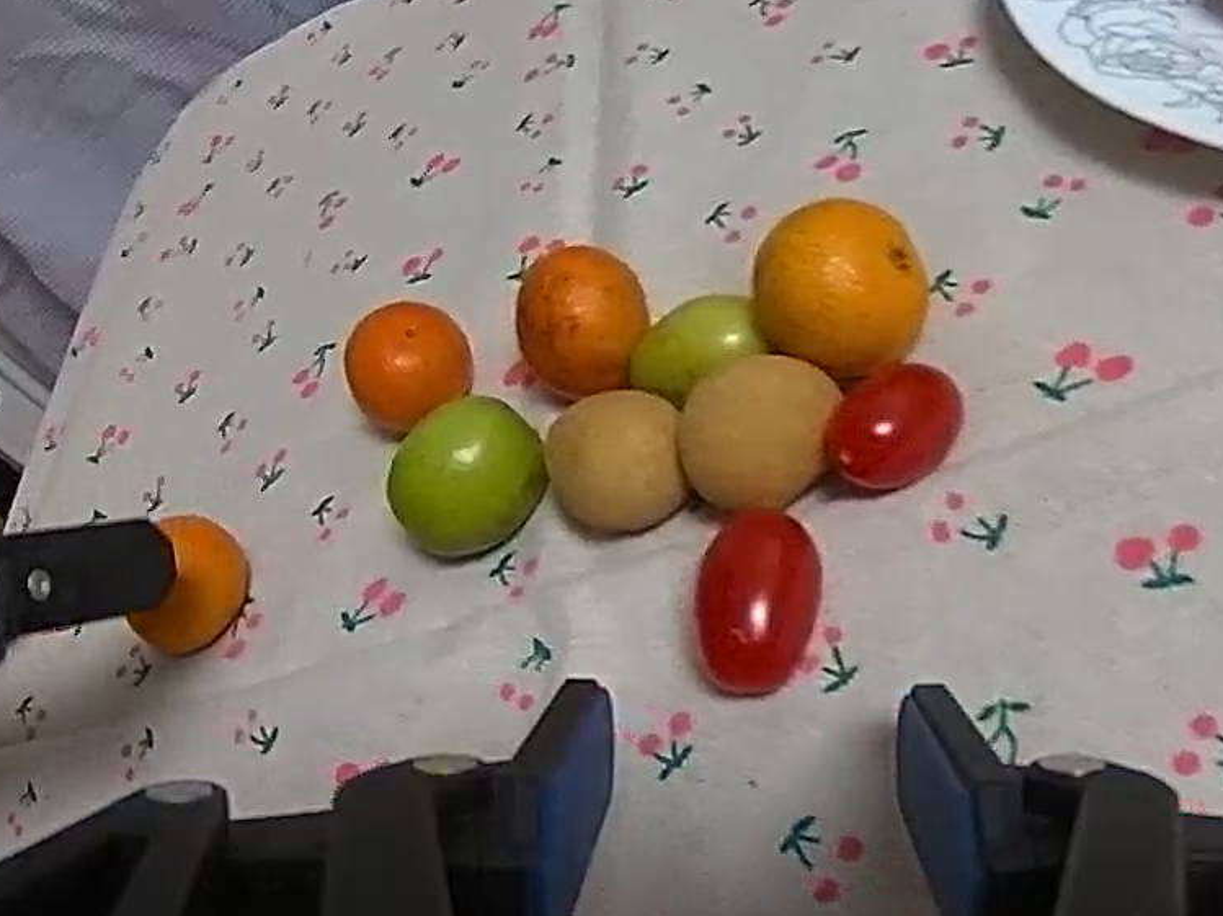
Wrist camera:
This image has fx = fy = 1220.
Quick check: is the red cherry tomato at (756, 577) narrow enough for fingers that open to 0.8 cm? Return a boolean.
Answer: False
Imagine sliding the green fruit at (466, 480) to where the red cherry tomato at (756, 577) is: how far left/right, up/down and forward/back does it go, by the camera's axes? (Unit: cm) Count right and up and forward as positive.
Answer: (6, -1, -4)
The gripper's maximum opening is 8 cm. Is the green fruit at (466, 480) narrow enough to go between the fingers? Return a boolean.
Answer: True
